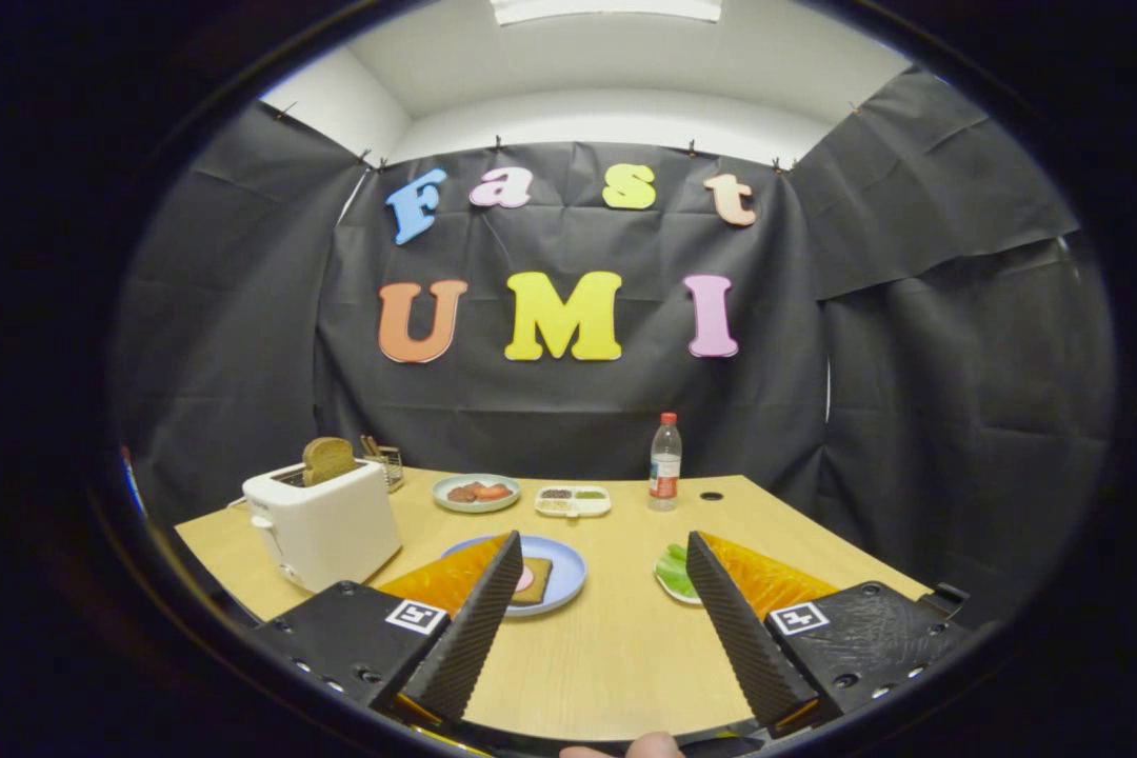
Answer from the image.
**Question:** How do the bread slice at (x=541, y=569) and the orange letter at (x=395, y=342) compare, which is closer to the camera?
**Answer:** bread slice

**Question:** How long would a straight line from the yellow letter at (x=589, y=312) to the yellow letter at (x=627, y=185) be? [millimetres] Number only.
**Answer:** 576

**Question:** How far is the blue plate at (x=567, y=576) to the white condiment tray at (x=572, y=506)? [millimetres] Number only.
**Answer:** 284

